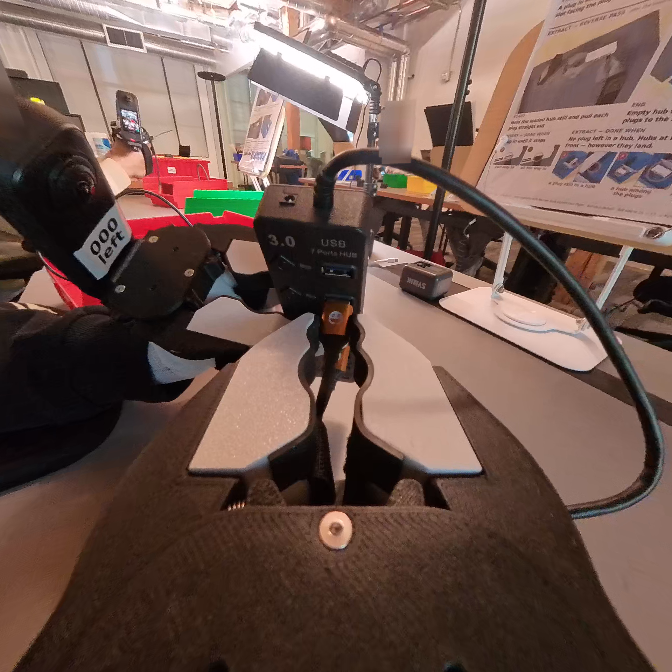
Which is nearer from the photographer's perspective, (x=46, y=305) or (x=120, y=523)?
(x=120, y=523)

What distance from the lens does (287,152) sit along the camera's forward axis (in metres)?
4.23

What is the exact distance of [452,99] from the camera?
4320mm

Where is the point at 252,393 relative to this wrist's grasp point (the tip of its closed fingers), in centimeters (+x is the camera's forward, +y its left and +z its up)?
(-6.2, 2.4, -2.5)

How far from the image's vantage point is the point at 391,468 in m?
0.07

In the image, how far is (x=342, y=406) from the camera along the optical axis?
278 mm

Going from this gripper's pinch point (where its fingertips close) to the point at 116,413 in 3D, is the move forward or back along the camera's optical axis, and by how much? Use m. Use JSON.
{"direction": "forward", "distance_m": 0.114}

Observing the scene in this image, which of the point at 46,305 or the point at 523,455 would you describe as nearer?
the point at 523,455

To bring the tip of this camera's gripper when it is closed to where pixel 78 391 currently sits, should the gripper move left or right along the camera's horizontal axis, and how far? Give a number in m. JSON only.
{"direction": "left", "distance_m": 0.205}

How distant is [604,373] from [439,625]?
1.445 ft

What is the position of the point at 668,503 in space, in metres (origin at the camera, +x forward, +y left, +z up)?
(0.214, -0.252, -0.127)

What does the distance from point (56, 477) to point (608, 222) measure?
1.835 feet

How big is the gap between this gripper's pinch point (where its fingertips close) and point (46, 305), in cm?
50.1

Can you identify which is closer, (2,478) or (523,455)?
(523,455)

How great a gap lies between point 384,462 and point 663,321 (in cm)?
319.0

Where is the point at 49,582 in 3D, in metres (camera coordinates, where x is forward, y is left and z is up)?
(0.157, 0.159, -0.137)

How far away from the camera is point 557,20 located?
35.1 cm

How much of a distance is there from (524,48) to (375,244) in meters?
0.46

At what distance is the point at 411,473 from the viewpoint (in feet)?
0.21

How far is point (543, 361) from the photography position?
0.36 m

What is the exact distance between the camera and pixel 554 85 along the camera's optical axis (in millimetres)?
353

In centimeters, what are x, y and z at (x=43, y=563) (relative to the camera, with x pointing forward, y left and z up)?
(16.4, 17.0, -13.2)

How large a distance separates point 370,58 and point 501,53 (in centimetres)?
185.5

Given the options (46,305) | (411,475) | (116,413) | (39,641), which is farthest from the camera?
(46,305)

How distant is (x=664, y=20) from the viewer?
28.0 cm

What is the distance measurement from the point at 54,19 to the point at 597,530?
303.78 inches

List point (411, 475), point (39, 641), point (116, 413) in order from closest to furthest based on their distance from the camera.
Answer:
point (39, 641)
point (411, 475)
point (116, 413)
